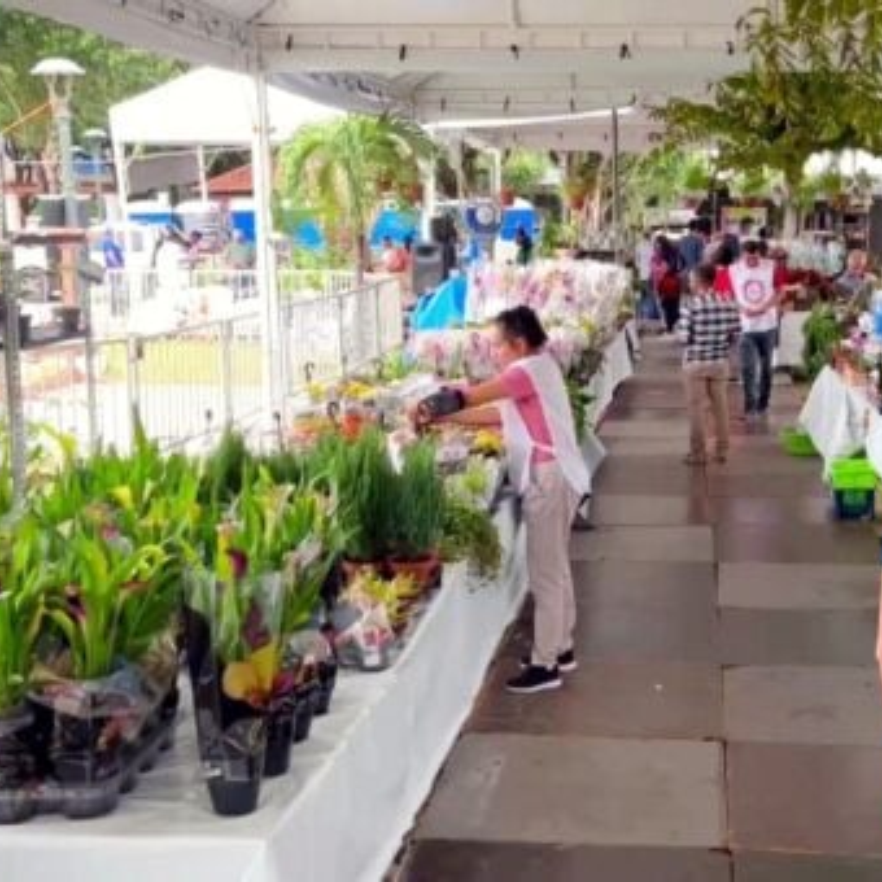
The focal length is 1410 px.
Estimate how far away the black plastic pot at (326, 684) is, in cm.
299.6
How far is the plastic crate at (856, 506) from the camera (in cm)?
828.1
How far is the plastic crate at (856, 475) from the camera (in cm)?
821.1
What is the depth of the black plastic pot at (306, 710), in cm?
281.2
